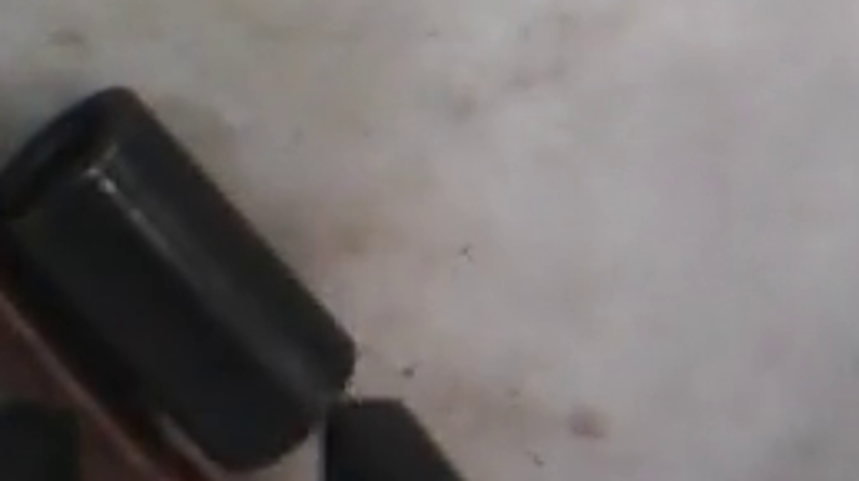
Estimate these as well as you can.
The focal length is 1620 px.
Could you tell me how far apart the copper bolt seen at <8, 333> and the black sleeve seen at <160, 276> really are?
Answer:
0.015 metres
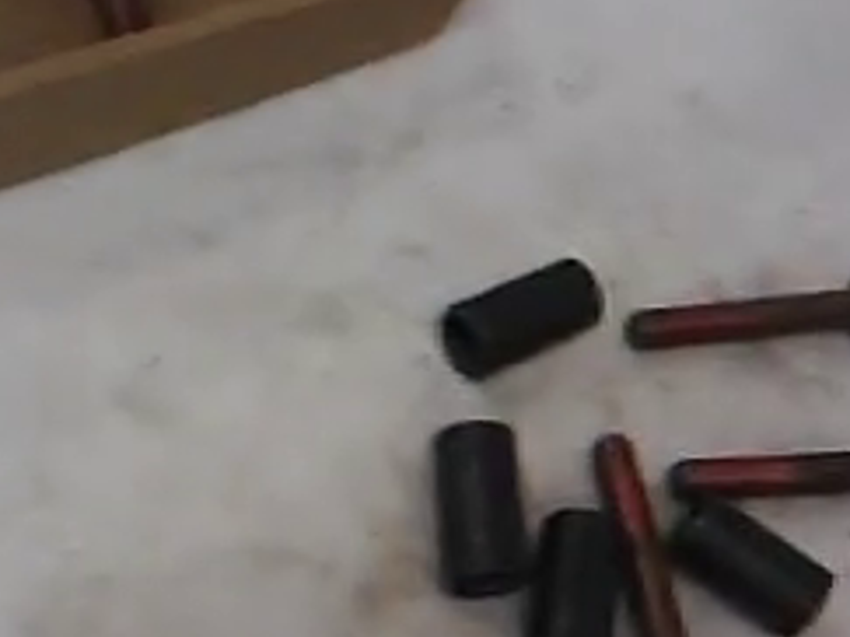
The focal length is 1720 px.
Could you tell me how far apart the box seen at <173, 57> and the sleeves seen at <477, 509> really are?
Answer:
0.111 metres
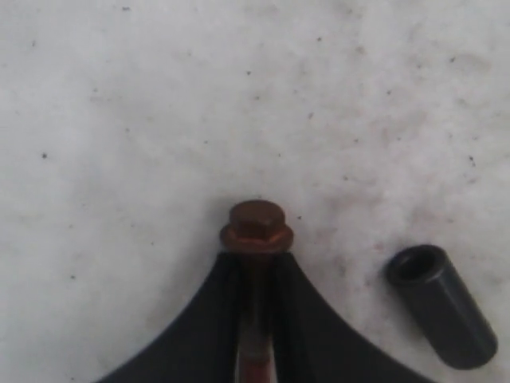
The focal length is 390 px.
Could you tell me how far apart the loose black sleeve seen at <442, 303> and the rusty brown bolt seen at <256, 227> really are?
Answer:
0.053 metres
